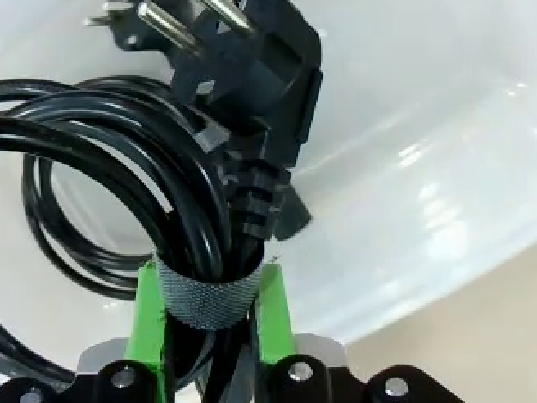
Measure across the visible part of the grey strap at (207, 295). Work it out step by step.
Actual size ≈ 2.1 cm
Opposite edges: (162, 291), (252, 300)
Size in the image = √((252 − 162)² + (300 − 291)²) = 90 px
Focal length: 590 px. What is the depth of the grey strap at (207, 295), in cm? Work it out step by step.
Distance from the camera = focal length × actual size / size in the image = 590 × 2.1 / 90 = 13.8 cm
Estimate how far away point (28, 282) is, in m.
0.337
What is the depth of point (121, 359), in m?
0.111
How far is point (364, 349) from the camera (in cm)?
35.0
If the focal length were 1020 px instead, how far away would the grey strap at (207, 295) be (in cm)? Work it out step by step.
Distance from the camera = focal length × actual size / size in the image = 1020 × 2.1 / 90 = 23.8 cm
